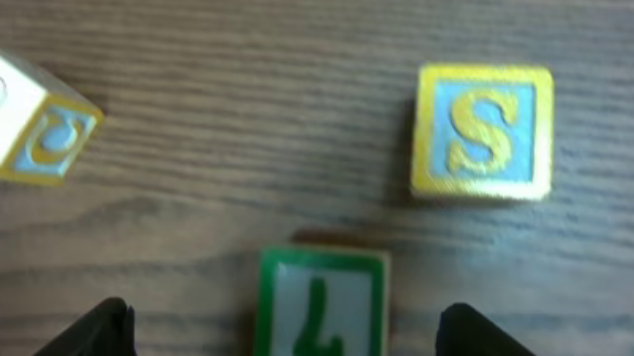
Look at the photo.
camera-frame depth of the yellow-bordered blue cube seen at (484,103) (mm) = 118
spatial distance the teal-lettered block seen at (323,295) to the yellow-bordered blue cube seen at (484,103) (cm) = 6
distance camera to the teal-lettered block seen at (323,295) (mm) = 118
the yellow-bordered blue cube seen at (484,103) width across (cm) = 3
